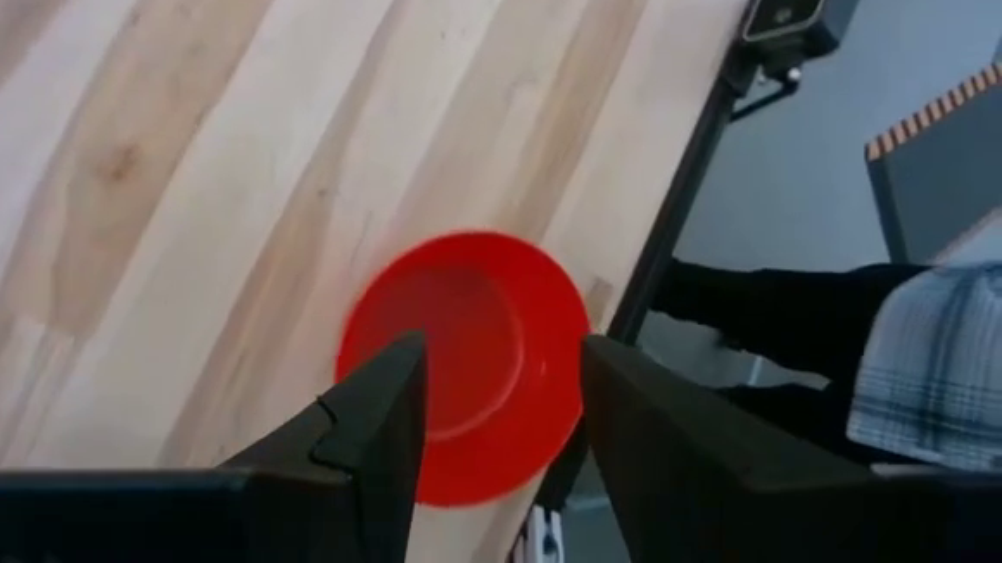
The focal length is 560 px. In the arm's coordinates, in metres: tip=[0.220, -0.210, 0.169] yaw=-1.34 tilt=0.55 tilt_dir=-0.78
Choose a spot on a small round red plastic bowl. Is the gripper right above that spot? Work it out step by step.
Small round red plastic bowl: at (474, 289)
Going straight down, the gripper lands at: (311, 275)
Gap right in the image ~ 0.079 m
Gap up in the image ~ -0.009 m
Image right, in the arm's axes = (cos(yaw), sin(yaw)) = (cos(-1.34), sin(-1.34)) = (0.229, -0.973)
Image up, in the arm's axes = (-sin(yaw), cos(yaw)) = (0.973, 0.229)
Move = gap right * image right + gap up * image up = 0.079 * (0.229, -0.973) + (-0.009) * (0.973, 0.229) = (0.009, -0.079) m
Target = tip + move = (0.220, -0.210) + (0.009, -0.079) = (0.229, -0.289) m
Length of the move = sqrt(0.009**2 + (-0.079)**2) = 0.080 m
Lined up (within 0.02 m)? 0.080 >= 0.02, so no
